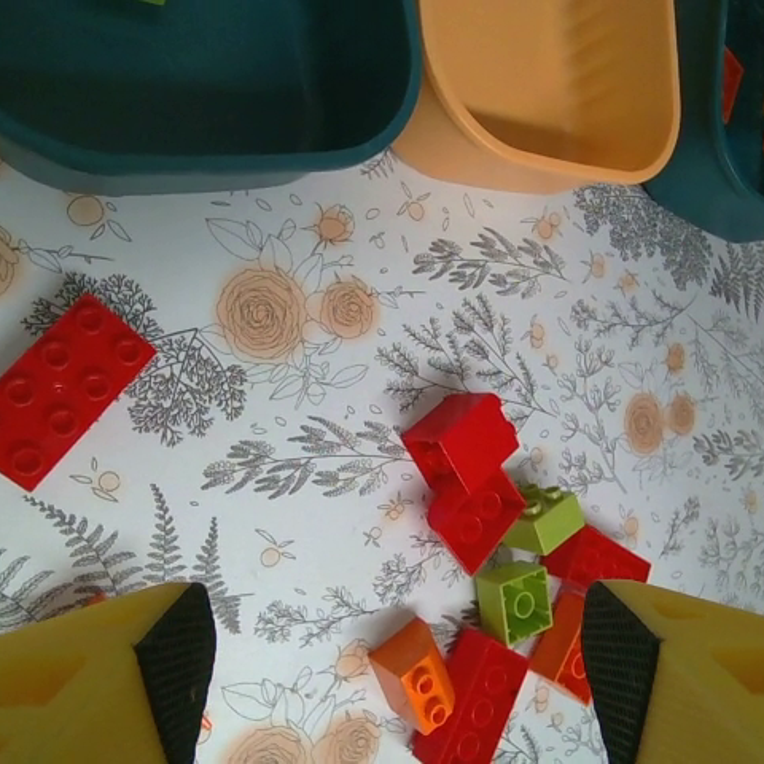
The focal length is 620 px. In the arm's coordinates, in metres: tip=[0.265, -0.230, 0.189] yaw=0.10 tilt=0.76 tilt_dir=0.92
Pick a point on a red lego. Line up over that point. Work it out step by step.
Red lego: at (42, 405)
Spot straight below the gripper: (150, 503)
Offset right in the picture ≈ -0.038 m
Offset up in the picture ≈ 0.037 m
Picture right, in the arm's axes = (cos(yaw), sin(yaw)) = (cos(0.10), sin(0.10)) = (0.995, 0.100)
Picture up, in the arm's axes = (-sin(yaw), cos(yaw)) = (-0.100, 0.995)
Move = offset right × picture right + offset up × picture up = -0.038 × (0.995, 0.100) + 0.037 × (-0.100, 0.995) = (-0.042, 0.033) m
Goal = tip + move = (0.265, -0.230) + (-0.042, 0.033) = (0.223, -0.197) m
Length of the move = √((-0.042)² + 0.033²) = 0.053 m
Already lined up (within 0.02 m)? 0.053 ≥ 0.02, so no
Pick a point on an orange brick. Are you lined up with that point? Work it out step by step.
Orange brick: at (409, 669)
Spot straight below the gripper: (150, 503)
Offset right in the picture ≈ 0.103 m
Offset up in the picture ≈ -0.077 m
Picture right, in the arm's axes = (cos(yaw), sin(yaw)) = (cos(0.10), sin(0.10)) = (0.995, 0.100)
Picture up, in the arm's axes = (-sin(yaw), cos(yaw)) = (-0.100, 0.995)
Move = offset right × picture right + offset up × picture up = 0.103 × (0.995, 0.100) + (-0.077) × (-0.100, 0.995) = (0.110, -0.066) m
Goal = tip + move = (0.265, -0.230) + (0.110, -0.066) = (0.375, -0.296) m
Length of the move = √(0.110² + (-0.066)²) = 0.128 m
Lined up (within 0.02 m)? 0.128 ≥ 0.02, so no
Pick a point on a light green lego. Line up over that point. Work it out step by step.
Light green lego: at (513, 592)
Spot straight below the gripper: (150, 503)
Offset right in the picture ≈ 0.170 m
Offset up in the picture ≈ -0.055 m
Picture right, in the arm's axes = (cos(yaw), sin(yaw)) = (cos(0.10), sin(0.10)) = (0.995, 0.100)
Picture up, in the arm's axes = (-sin(yaw), cos(yaw)) = (-0.100, 0.995)
Move = offset right × picture right + offset up × picture up = 0.170 × (0.995, 0.100) + (-0.055) × (-0.100, 0.995) = (0.175, -0.038) m
Goal = tip + move = (0.265, -0.230) + (0.175, -0.038) = (0.440, -0.268) m
Length of the move = √(0.175² + (-0.038)²) = 0.179 m
Already lined up (within 0.02 m)? 0.179 ≥ 0.02, so no
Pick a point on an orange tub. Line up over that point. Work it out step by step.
Orange tub: at (548, 96)
Spot straight below the gripper: (150, 503)
Offset right in the picture ≈ 0.215 m
Offset up in the picture ≈ 0.219 m
Picture right, in the arm's axes = (cos(yaw), sin(yaw)) = (cos(0.10), sin(0.10)) = (0.995, 0.100)
Picture up, in the arm's axes = (-sin(yaw), cos(yaw)) = (-0.100, 0.995)
Move = offset right × picture right + offset up × picture up = 0.215 × (0.995, 0.100) + 0.219 × (-0.100, 0.995) = (0.192, 0.239) m
Goal = tip + move = (0.265, -0.230) + (0.192, 0.239) = (0.457, 0.009) m
Length of the move = √(0.192² + 0.239²) = 0.307 m
Already lined up (within 0.02 m)? 0.307 ≥ 0.02, so no
